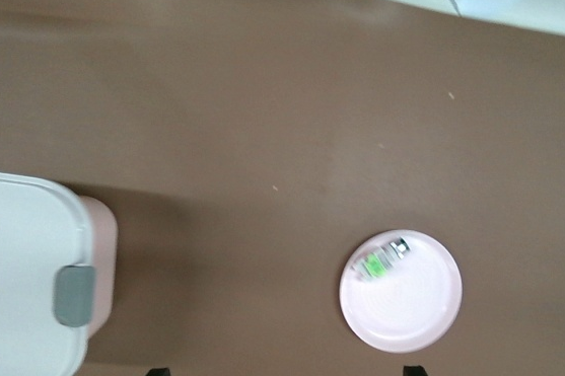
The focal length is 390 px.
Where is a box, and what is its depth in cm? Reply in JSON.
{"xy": [28, 280], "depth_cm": 41.0}
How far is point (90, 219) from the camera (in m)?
0.42
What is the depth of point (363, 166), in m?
0.58
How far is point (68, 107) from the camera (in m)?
0.54
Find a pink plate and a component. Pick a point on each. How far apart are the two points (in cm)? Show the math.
Pink plate: pixel (414, 302), depth ≈ 60.4 cm
Component: pixel (377, 260), depth ≈ 56.6 cm
Gap in the image plane ≈ 9.2 cm
Depth gap = 60.4 - 56.6 = 3.8 cm
Distance = sqrt(gap in the image plane^2 + depth gap^2) = sqrt(9.2^2 + 3.8^2) = 10.0 cm
